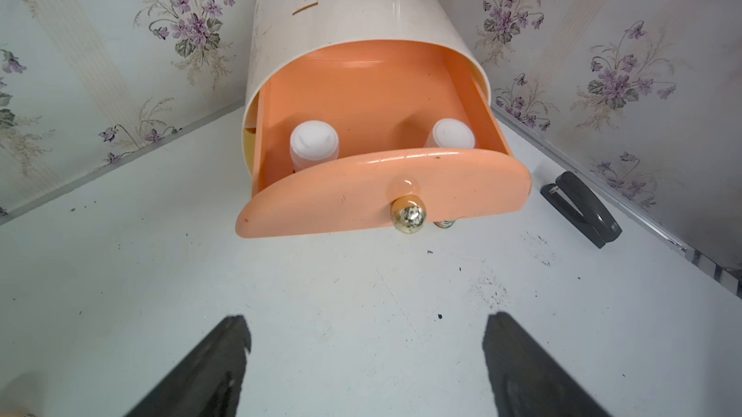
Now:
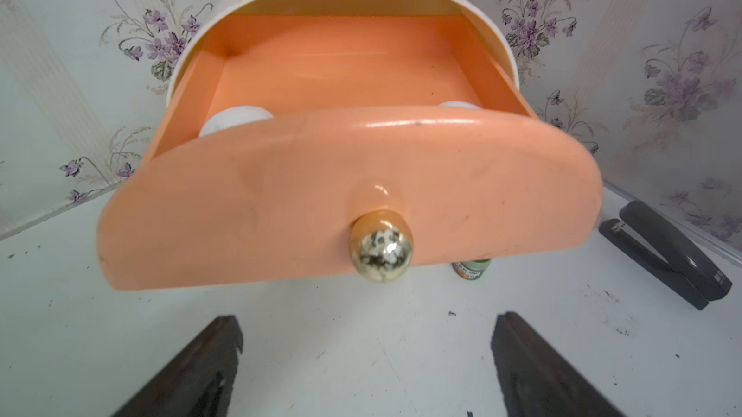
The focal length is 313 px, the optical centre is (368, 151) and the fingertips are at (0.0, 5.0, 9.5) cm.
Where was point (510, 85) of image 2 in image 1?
[485, 102]
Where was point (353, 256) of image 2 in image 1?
[393, 220]
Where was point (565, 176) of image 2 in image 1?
[510, 177]
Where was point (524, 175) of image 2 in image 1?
[491, 175]
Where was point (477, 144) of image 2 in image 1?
[465, 165]
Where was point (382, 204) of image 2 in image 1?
[409, 191]
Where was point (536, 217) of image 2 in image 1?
[495, 195]
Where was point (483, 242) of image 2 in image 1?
[462, 210]
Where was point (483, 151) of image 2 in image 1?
[472, 165]
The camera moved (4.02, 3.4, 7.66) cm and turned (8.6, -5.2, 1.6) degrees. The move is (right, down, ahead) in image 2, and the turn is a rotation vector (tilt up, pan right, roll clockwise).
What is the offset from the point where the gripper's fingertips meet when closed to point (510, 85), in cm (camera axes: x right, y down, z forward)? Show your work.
In image 1: (485, 102)
Lens distortion: small
Corrected for the turn = (485, 102) rotated by (-8.6, 5.2, -1.6) degrees = (516, 145)
Shift in y = 145 − 85 = 60 px
Pixels from centre = 145 − 151 = -6 px
Depth = (focal length × move down − pixels from centre × move ahead) / shift = (313 × 3.4 − (-6) × 7.66) / 60 = (1064.2 − (-45.96)) / 60 = 1110.16 / 60 = 18.5 cm
Right of the camera ≈ 8.4 cm
Down from the camera ≈ -3.7 cm
Offset = (right, down, depth) − fingertips = (8.4, -3.7, 18.5) − (0.0, 5.0, 9.5) = (8.4, -8.7, 9.0) cm
If I closed now, would that point be between the fingertips? no
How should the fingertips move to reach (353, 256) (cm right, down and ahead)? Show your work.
In image 1: (393, 220)
Lens distortion: small
Corrected for the turn = (393, 220) rotated by (-8.6, 5.2, -1.6) degrees = (426, 271)
Shift in x = 426 − 353 = 73 px
Pixels from centre = 426 − 368 = 58 px
Depth = (focal length × move right − pixels from centre × move ahead) / shift = (313 × 4.02 − 58 × 7.66) / 73 = (1258.26 − 444.28) / 73 = 813.98 / 73 = 11.2 cm
Right of the camera ≈ -0.6 cm
Down from the camera ≈ 3.5 cm
Offset = (right, down, depth) − fingertips = (-0.6, 3.5, 11.2) − (0.0, 5.0, 9.5) = (-0.6, -1.5, 1.7) cm
If I closed now, would that point be between the fingertips? no
